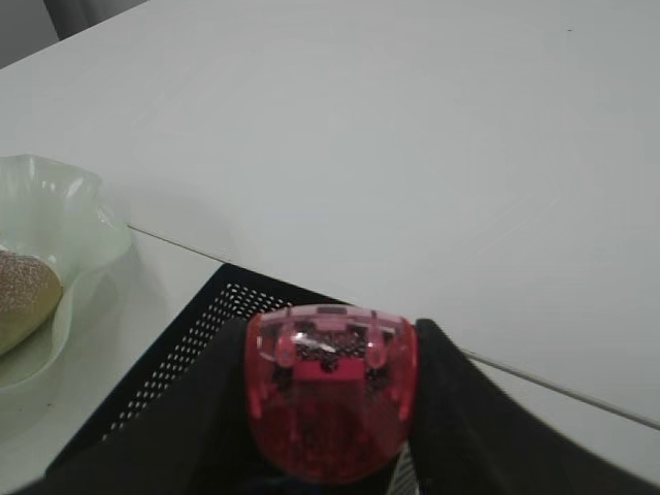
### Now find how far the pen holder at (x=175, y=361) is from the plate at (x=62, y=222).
207 mm

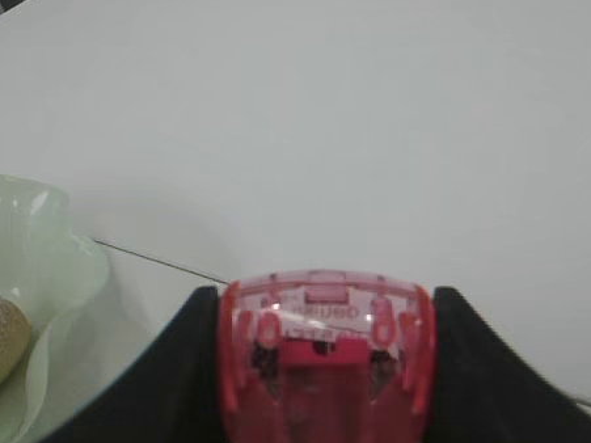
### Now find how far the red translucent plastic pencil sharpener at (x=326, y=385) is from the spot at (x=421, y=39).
440 mm

